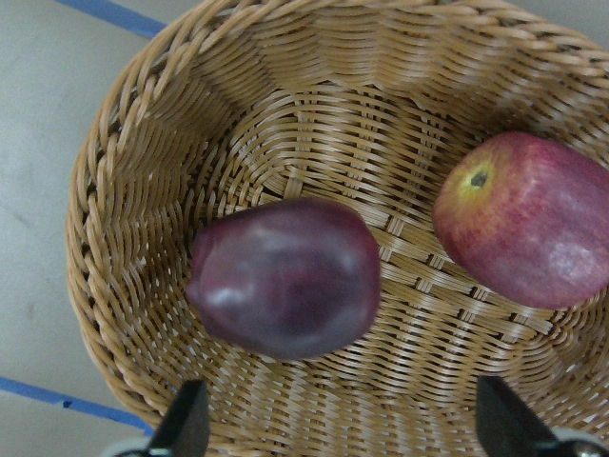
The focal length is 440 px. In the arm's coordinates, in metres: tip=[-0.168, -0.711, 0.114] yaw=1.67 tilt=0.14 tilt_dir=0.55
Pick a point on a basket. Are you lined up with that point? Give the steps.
Basket: at (352, 102)
Where the gripper would land: (326, 334)
Offset right in the image ≈ 0.020 m
Offset up in the image ≈ 0.102 m
Image right, in the arm's axes = (cos(yaw), sin(yaw)) = (cos(1.67), sin(1.67)) = (-0.099, 0.995)
Image up, in the arm's axes = (-sin(yaw), cos(yaw)) = (-0.995, -0.099)
Move = offset right · image right + offset up · image up = 0.020 · (-0.099, 0.995) + 0.102 · (-0.995, -0.099) = (-0.103, 0.010) m
New position = tip + move = (-0.168, -0.711) + (-0.103, 0.010) = (-0.271, -0.701) m
Length of the move = √((-0.103)² + 0.010²) = 0.103 m
Lined up (within 0.02 m)? 0.103 ≥ 0.02, so no
